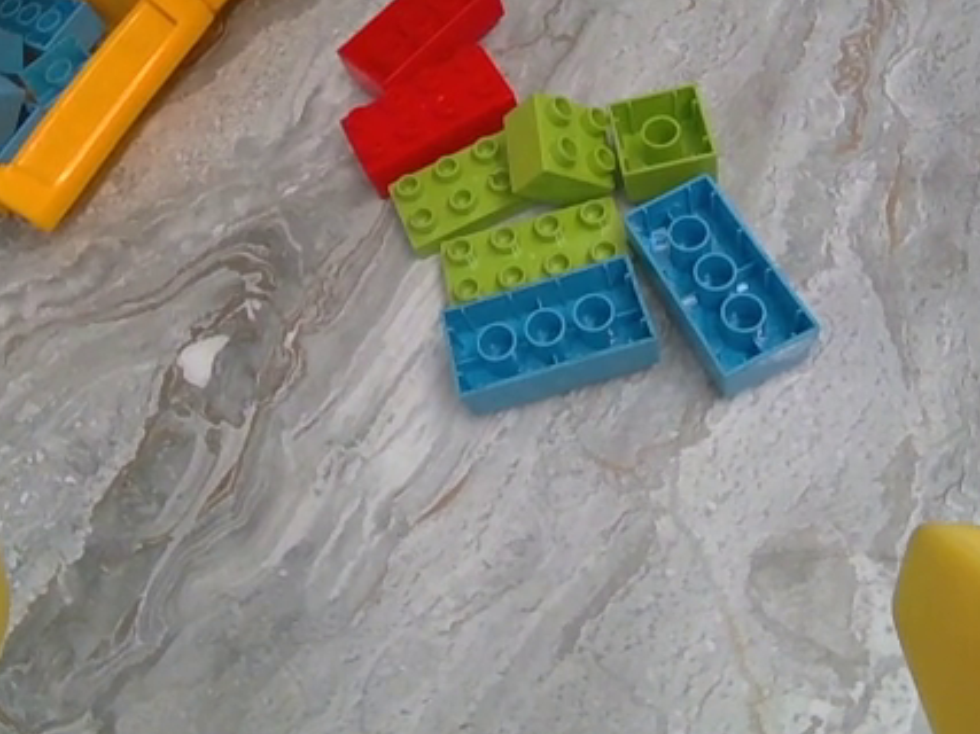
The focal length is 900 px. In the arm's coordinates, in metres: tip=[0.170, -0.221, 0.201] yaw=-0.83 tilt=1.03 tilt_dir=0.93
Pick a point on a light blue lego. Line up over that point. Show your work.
Light blue lego: pixel (726, 292)
Where the gripper would land: (651, 711)
Offset right in the picture ≈ 0.038 m
Offset up in the picture ≈ 0.113 m
Picture right, in the arm's axes = (cos(yaw), sin(yaw)) = (cos(-0.83), sin(-0.83)) = (0.675, -0.738)
Picture up, in the arm's axes = (-sin(yaw), cos(yaw)) = (0.738, 0.675)
Move = offset right × picture right + offset up × picture up = 0.038 × (0.675, -0.738) + 0.113 × (0.738, 0.675) = (0.109, 0.048) m
New position = tip + move = (0.170, -0.221) + (0.109, 0.048) = (0.279, -0.173) m
Length of the move = √(0.109² + 0.048²) = 0.119 m
Lined up already (within 0.02 m)? 0.119 ≥ 0.02, so no
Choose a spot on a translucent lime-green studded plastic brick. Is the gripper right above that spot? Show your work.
Translucent lime-green studded plastic brick: pixel (531, 248)
Where the gripper would land: (651, 711)
Offset right in the picture ≈ -0.023 m
Offset up in the picture ≈ 0.143 m
Picture right, in the arm's axes = (cos(yaw), sin(yaw)) = (cos(-0.83), sin(-0.83)) = (0.675, -0.738)
Picture up, in the arm's axes = (-sin(yaw), cos(yaw)) = (0.738, 0.675)
Move = offset right × picture right + offset up × picture up = -0.023 × (0.675, -0.738) + 0.143 × (0.738, 0.675) = (0.090, 0.113) m
New position = tip + move = (0.170, -0.221) + (0.090, 0.113) = (0.260, -0.108) m
Length of the move = √(0.090² + 0.113²) = 0.144 m
Lined up (within 0.02 m)? 0.144 ≥ 0.02, so no
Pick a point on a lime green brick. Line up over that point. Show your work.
Lime green brick: pixel (664, 134)
Where the gripper would land: (651, 711)
Offset right in the picture ≈ 0.027 m
Offset up in the picture ≈ 0.178 m
Picture right, in the arm's axes = (cos(yaw), sin(yaw)) = (cos(-0.83), sin(-0.83)) = (0.675, -0.738)
Picture up, in the arm's axes = (-sin(yaw), cos(yaw)) = (0.738, 0.675)
Move = offset right × picture right + offset up × picture up = 0.027 × (0.675, -0.738) + 0.178 × (0.738, 0.675) = (0.150, 0.100) m
New position = tip + move = (0.170, -0.221) + (0.150, 0.100) = (0.320, -0.121) m
Length of the move = √(0.150² + 0.100²) = 0.180 m
Lined up already (within 0.02 m)? 0.180 ≥ 0.02, so no
